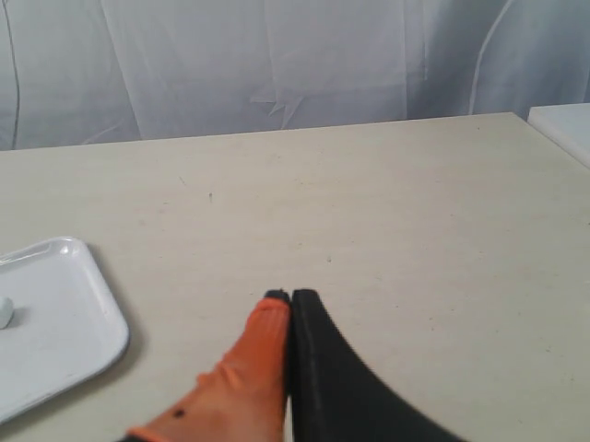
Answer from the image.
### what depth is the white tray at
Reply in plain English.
Depth: 0.369 metres.

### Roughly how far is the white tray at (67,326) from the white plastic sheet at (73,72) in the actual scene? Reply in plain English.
Around 0.547 metres, point to point.

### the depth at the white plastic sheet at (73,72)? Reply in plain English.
Roughly 0.771 metres from the viewpoint.

